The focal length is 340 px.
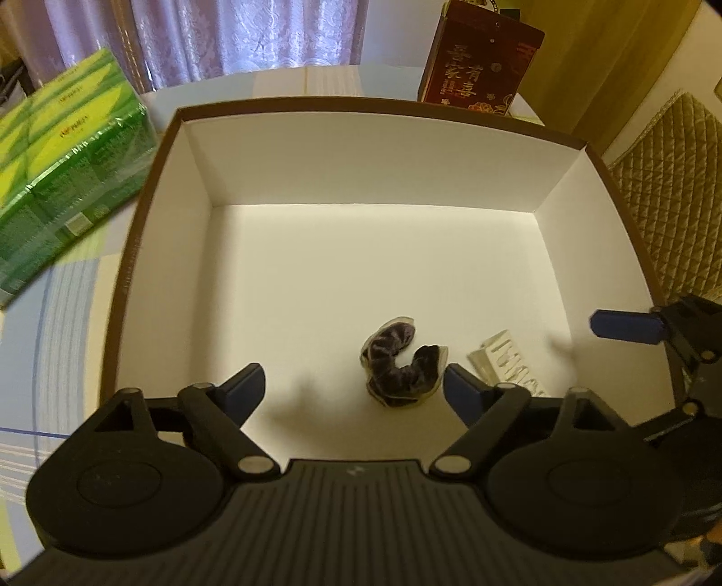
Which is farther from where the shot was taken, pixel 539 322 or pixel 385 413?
pixel 539 322

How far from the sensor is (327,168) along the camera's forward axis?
260 millimetres

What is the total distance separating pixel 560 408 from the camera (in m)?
0.078

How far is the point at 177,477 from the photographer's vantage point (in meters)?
0.051

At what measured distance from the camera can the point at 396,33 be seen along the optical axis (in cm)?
93.4

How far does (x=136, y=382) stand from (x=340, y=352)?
0.147m

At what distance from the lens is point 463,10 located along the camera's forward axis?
0.747 feet

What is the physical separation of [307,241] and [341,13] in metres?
1.183

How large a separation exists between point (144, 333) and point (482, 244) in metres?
0.284

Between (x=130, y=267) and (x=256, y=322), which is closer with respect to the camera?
(x=130, y=267)

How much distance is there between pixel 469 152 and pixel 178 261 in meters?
0.237

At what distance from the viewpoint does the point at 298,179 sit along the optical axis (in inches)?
10.60

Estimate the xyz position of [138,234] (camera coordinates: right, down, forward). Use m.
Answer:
(-0.116, -0.029, 0.153)

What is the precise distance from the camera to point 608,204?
21.4cm

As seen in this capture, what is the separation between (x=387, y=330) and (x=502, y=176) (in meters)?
0.179

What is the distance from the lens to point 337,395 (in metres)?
0.234

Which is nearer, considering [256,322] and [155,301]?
[155,301]

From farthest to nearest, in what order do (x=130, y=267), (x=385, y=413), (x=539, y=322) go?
(x=539, y=322) > (x=385, y=413) > (x=130, y=267)

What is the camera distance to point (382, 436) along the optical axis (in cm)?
22.4

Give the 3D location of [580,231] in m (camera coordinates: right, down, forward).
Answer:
(0.207, -0.052, 0.256)

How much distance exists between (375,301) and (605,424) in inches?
8.21

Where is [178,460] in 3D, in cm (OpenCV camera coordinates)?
(-3.6, 3.6, 5.6)

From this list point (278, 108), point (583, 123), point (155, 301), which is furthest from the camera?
point (583, 123)
